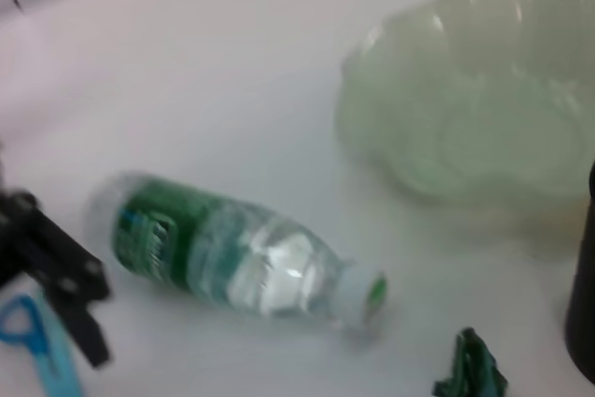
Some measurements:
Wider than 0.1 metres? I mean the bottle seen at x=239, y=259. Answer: No.
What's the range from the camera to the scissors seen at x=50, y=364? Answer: 14.2 inches.
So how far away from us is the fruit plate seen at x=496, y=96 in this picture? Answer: 18.1 inches.
